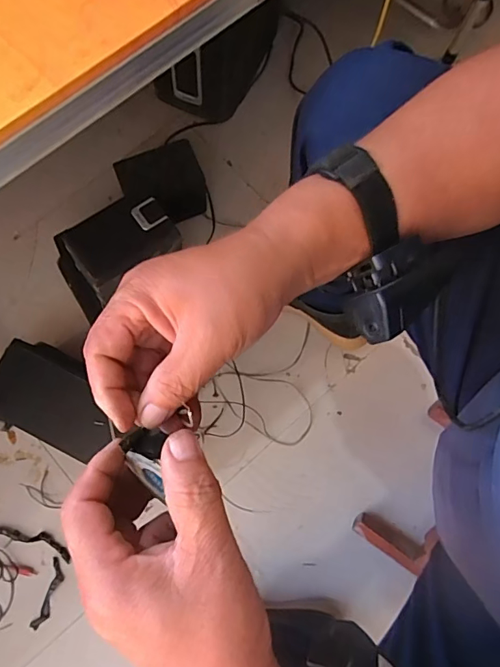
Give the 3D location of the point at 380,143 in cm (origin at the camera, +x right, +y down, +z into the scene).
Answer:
(7.2, -10.6, 27.7)

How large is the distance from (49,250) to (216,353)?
724 mm

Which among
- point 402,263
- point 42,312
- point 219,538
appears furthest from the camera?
point 42,312

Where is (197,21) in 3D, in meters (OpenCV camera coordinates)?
(-0.044, -0.240, 0.372)

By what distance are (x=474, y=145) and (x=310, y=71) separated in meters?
0.91

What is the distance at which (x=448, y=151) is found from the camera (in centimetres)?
27.1

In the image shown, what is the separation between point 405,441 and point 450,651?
471mm

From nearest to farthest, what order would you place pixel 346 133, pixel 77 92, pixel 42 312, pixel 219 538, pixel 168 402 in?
1. pixel 219 538
2. pixel 168 402
3. pixel 77 92
4. pixel 346 133
5. pixel 42 312

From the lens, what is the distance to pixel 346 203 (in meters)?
0.27

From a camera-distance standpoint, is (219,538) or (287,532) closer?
(219,538)

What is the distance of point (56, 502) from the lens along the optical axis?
71.3cm

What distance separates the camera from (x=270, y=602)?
69.6 centimetres

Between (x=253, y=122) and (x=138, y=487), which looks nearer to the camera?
(x=138, y=487)

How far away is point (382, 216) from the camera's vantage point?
272mm

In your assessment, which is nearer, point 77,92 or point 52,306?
point 77,92

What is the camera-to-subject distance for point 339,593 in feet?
2.36

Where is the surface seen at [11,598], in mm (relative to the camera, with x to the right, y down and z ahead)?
(-378, 419, 666)

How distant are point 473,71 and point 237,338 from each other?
20.3 centimetres

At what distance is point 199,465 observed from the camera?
212 mm

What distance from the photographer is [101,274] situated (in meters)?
0.62

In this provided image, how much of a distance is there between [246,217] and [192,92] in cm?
24.9

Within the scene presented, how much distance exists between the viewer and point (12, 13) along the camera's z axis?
33.0 centimetres

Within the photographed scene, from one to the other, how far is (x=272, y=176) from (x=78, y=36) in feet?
2.19
